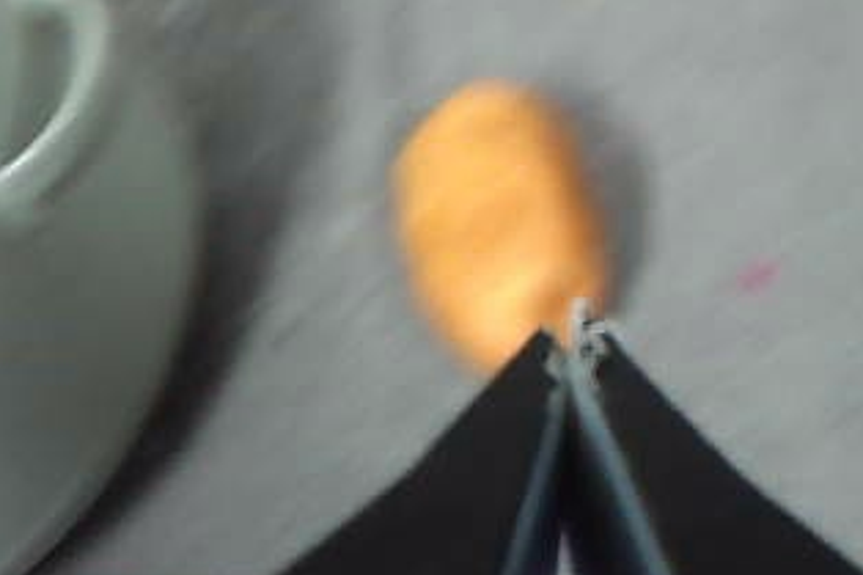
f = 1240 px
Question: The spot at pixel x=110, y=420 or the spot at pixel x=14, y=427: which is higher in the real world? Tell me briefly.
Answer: It's the spot at pixel x=14, y=427.

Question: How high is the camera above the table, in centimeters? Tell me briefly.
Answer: The camera is at 35 cm.

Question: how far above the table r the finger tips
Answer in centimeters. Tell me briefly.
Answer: The tips are 23 cm up.

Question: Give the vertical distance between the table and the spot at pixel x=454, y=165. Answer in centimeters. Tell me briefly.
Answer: Its height is 5 cm.

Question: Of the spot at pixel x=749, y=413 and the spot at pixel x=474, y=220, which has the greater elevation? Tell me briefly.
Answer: It's the spot at pixel x=474, y=220.

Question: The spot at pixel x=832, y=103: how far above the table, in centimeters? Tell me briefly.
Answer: Its height is 0 cm.

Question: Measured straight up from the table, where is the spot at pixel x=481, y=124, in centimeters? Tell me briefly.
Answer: Its height is 5 cm.

